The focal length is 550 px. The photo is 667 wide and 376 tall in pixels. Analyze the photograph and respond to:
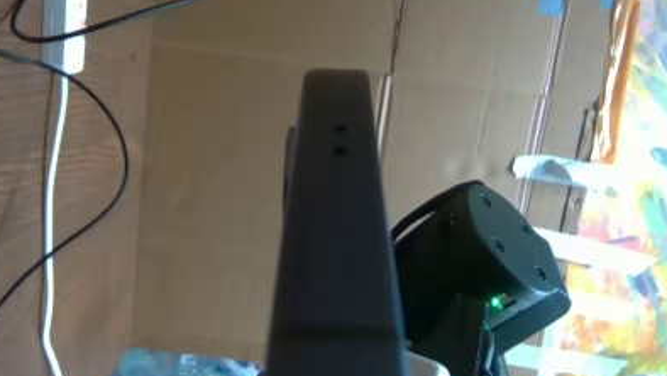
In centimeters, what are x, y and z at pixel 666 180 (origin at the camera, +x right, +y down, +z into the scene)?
(65.5, -1.4, 111.6)

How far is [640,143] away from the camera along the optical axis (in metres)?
1.097

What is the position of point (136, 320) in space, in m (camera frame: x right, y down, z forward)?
(-0.392, 0.264, 1.063)

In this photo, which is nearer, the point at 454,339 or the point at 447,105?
the point at 454,339

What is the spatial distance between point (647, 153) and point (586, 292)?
0.299 metres

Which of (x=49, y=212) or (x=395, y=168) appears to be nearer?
(x=49, y=212)

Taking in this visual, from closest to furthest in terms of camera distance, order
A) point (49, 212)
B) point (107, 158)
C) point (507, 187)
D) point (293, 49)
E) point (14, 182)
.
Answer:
point (14, 182) → point (49, 212) → point (107, 158) → point (293, 49) → point (507, 187)

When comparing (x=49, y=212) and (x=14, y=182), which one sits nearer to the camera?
(x=14, y=182)

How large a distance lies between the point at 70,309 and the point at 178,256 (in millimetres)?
367

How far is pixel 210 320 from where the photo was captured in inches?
42.33

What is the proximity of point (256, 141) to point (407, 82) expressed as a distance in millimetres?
300

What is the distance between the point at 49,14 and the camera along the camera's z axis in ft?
1.788

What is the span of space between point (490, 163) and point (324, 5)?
42.9 centimetres

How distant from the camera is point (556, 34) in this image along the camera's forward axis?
41.04 inches

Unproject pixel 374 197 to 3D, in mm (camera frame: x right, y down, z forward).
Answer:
(7, 2, 91)

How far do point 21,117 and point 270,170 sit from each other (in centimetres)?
55.8

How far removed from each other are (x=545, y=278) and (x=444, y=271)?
4.8cm

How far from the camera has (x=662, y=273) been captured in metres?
1.154

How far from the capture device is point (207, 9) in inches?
38.97

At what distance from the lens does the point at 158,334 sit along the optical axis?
3.513 ft

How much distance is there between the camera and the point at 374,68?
1025 millimetres

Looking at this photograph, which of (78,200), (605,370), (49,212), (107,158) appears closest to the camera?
(49,212)

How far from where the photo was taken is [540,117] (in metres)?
1.067
